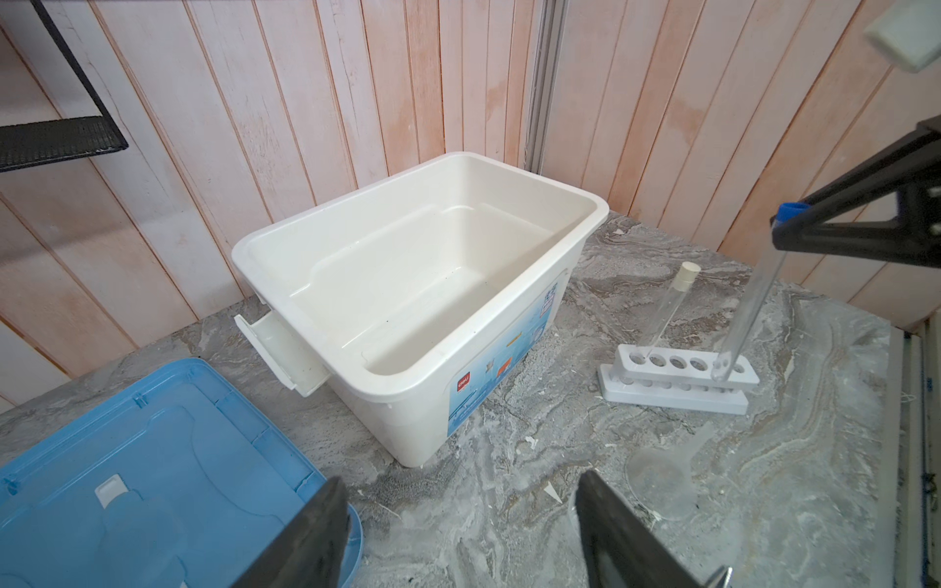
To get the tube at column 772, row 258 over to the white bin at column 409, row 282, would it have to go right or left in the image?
left
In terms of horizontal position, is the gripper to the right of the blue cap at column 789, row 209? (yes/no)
no
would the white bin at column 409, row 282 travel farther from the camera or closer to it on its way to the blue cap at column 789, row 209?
closer
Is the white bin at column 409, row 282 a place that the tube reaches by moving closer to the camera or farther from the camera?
farther
